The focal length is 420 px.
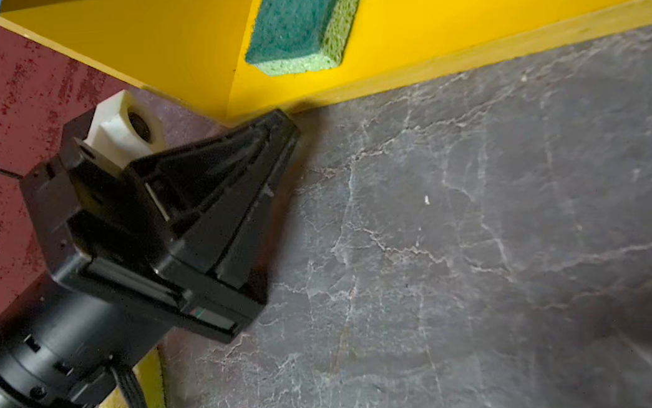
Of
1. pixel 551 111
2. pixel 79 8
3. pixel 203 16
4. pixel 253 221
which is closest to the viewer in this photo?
pixel 551 111

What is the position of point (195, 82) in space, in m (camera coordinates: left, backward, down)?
(0.082, -0.289, -0.072)

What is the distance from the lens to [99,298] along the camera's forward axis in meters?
0.17

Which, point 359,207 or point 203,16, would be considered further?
point 203,16

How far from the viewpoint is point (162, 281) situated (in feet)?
0.62

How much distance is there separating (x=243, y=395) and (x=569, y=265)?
0.18m

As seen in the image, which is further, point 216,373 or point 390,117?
point 216,373

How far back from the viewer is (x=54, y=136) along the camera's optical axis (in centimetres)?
58.5

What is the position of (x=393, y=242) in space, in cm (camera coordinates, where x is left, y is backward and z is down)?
(-2.9, -17.3, 1.5)

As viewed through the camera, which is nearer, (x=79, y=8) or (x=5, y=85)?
(x=79, y=8)

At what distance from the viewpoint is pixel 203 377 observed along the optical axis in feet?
0.86

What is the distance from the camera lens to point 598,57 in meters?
0.13

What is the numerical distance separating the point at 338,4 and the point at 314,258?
0.11 meters

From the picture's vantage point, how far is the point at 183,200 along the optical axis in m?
0.20

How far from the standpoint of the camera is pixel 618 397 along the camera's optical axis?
0.10 m

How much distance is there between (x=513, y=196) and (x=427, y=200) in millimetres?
36

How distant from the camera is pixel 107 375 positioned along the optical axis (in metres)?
0.19

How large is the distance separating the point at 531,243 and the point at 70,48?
0.817 ft

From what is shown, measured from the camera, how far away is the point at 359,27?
20.8 centimetres

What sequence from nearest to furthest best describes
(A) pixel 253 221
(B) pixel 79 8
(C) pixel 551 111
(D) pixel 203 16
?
(C) pixel 551 111 → (A) pixel 253 221 → (B) pixel 79 8 → (D) pixel 203 16

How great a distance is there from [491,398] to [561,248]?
0.05 meters

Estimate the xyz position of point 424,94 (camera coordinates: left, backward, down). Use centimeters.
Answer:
(-4.3, -18.0, -4.4)

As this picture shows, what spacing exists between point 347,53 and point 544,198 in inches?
4.72
